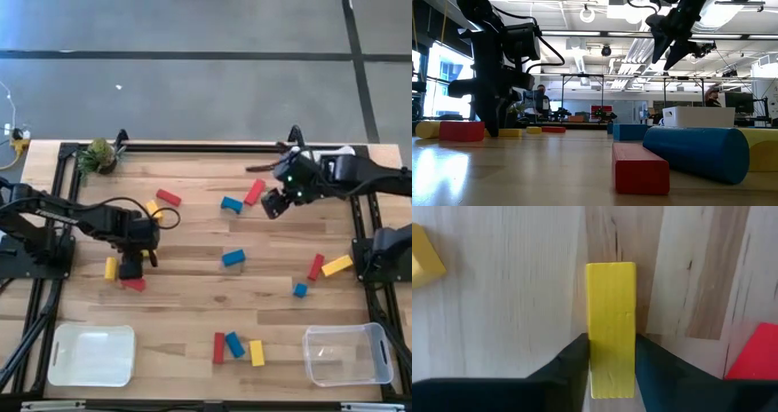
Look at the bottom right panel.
**Give your best guess for how wide the yellow bar near <611, 309> is.**
approximately 0.025 m

**I'm curious how long the yellow bar near <611, 309> is.**
approximately 0.072 m

**depth from camera for the yellow bar near <611, 309>**
approximately 0.094 m

